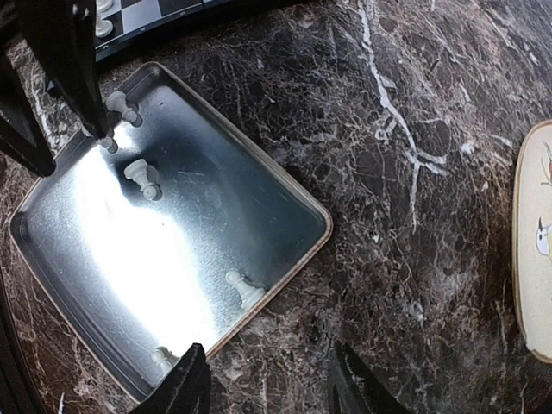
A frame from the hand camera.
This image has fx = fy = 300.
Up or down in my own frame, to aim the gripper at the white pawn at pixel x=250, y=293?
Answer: down
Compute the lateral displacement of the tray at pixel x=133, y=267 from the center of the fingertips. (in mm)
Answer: 85 to the left
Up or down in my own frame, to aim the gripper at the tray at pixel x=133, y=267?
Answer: down
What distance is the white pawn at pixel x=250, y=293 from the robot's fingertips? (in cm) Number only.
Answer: 6.5
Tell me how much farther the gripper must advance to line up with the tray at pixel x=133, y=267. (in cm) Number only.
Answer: 7.5
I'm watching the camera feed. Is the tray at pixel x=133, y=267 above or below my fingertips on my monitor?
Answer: above
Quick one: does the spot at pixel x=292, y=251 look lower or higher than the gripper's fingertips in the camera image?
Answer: higher
